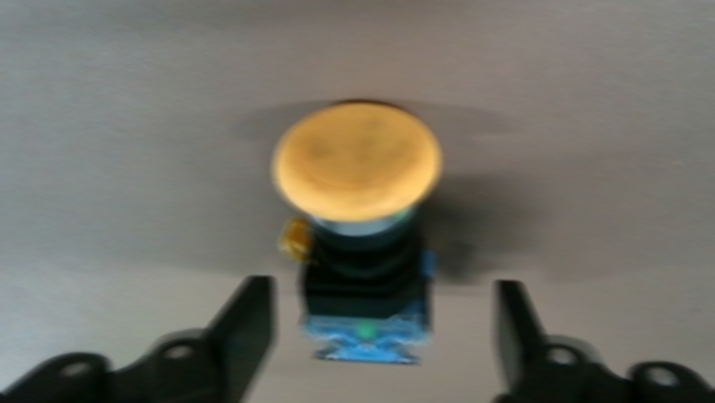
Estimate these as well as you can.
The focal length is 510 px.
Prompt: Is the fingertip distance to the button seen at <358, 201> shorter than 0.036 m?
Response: no

